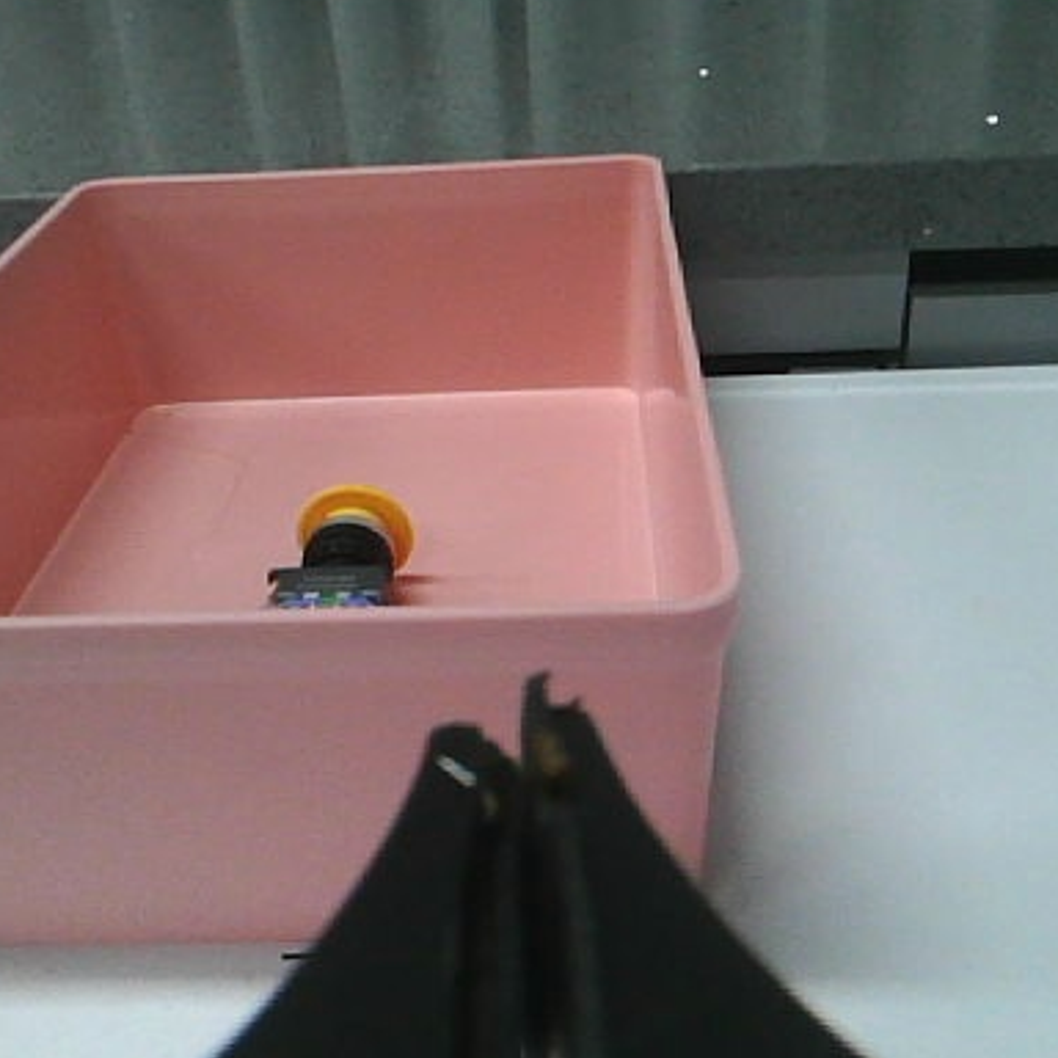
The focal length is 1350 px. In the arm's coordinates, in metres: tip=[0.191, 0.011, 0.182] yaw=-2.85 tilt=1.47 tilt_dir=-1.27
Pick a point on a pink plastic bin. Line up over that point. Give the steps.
Pink plastic bin: pixel (213, 778)
Going straight down, the gripper lands: below the image
Error right in the image ≈ -0.076 m
Error up in the image ≈ 0.150 m
Image right, in the arm's axes = (cos(yaw), sin(yaw)) = (cos(-2.85), sin(-2.85)) = (-0.958, -0.287)
Image up, in the arm's axes = (-sin(yaw), cos(yaw)) = (0.287, -0.958)
Move = error right · image right + error up · image up = -0.076 · (-0.958, -0.287) + 0.150 · (0.287, -0.958) = (0.116, -0.122) m
Goal = tip + move = (0.191, 0.011) + (0.116, -0.122) = (0.307, -0.111) m
Distance to move = √(0.116² + (-0.122)²) = 0.168 m
Lined up before moving (within 0.02 m)? 0.168 ≥ 0.02, so no
